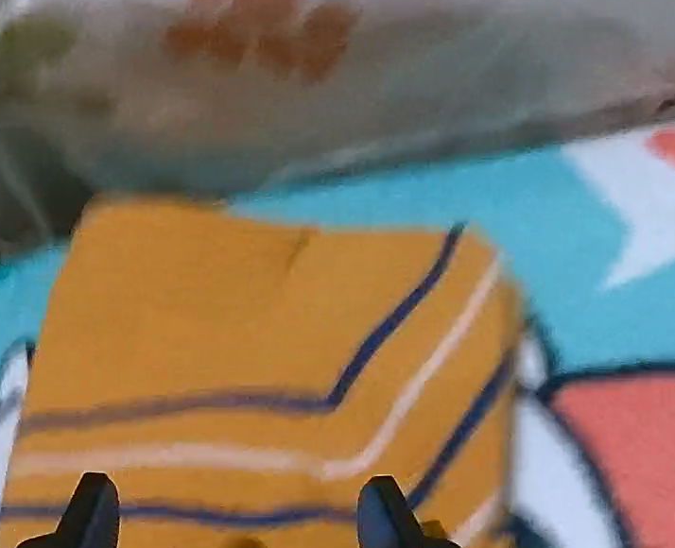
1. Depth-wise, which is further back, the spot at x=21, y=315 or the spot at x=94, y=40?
the spot at x=21, y=315
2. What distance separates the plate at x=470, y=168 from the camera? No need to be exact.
No plate in view, so I can't say.
